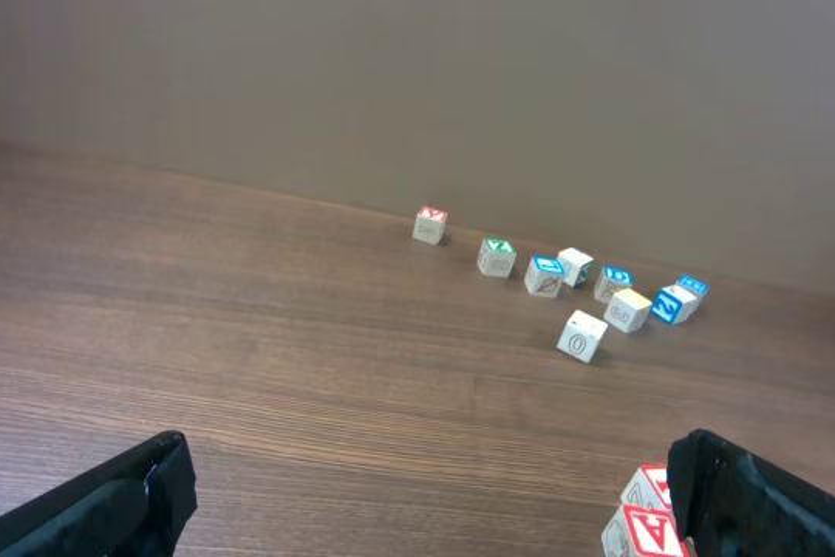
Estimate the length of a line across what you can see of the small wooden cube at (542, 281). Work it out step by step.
Actual span ≈ 4.2 cm
Endpoints: (538, 296), (549, 257)
Span in pixels = √((549 - 538)² + (296 - 257)²) = 41 px
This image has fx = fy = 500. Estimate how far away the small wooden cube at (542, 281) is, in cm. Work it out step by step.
Distance = focal length · actual span / span in pixels = 500 · 4.2 / 41 = 51.2 cm
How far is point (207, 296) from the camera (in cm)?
40.6
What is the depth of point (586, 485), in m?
0.320
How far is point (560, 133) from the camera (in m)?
0.582
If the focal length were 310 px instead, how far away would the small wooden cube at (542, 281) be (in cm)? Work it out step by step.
Distance = focal length · actual span / span in pixels = 310 · 4.2 / 41 = 31.8 cm
